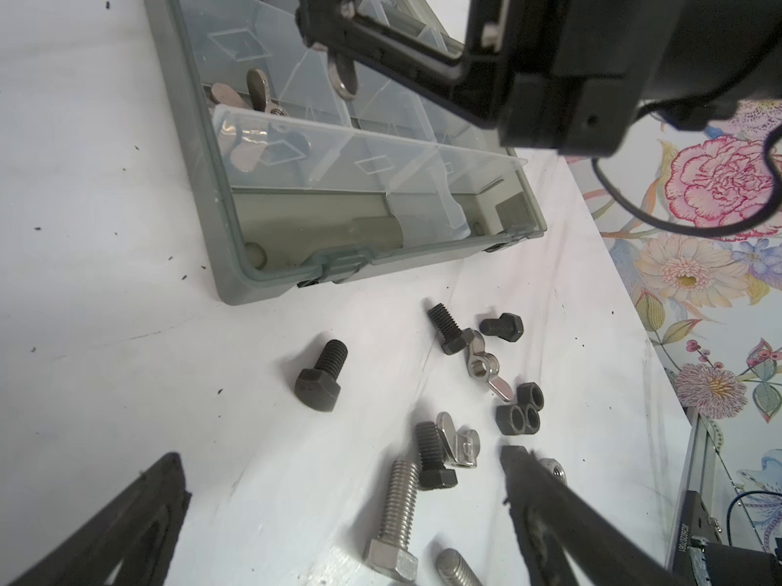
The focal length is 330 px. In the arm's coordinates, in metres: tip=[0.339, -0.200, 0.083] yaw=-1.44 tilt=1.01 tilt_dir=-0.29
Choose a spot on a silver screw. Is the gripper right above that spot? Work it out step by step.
Silver screw: at (456, 568)
Spot straight below the gripper: (253, 462)
Gap right in the image ≈ 0.116 m
Gap up in the image ≈ -0.052 m
Image right, in the arm's axes = (cos(yaw), sin(yaw)) = (cos(-1.44), sin(-1.44)) = (0.130, -0.991)
Image up, in the arm's axes = (-sin(yaw), cos(yaw)) = (0.991, 0.130)
Move = gap right · image right + gap up · image up = 0.116 · (0.130, -0.991) + (-0.052) · (0.991, 0.130) = (-0.036, -0.122) m
Target = tip + move = (0.339, -0.200) + (-0.036, -0.122) = (0.303, -0.322) m
Distance to move = √((-0.036)² + (-0.122)²) = 0.127 m
Lined up (within 0.02 m)? 0.127 ≥ 0.02, so no
